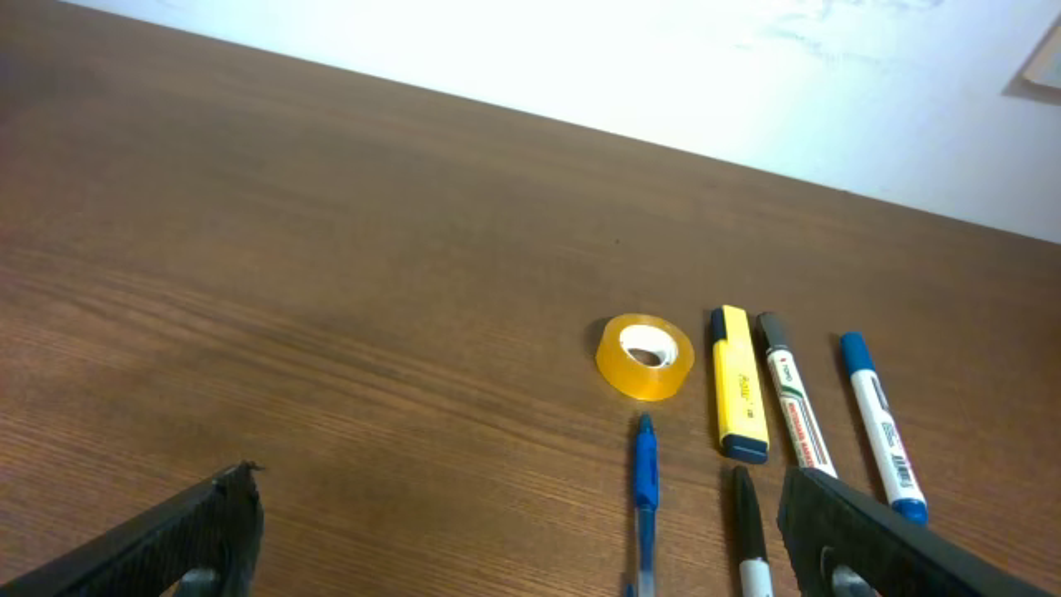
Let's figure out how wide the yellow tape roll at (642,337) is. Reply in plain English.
About 53 millimeters, judging by the image.
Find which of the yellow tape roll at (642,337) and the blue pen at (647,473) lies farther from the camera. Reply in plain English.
I'd go with the yellow tape roll.
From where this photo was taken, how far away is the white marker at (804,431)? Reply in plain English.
Depth: 296 millimeters.
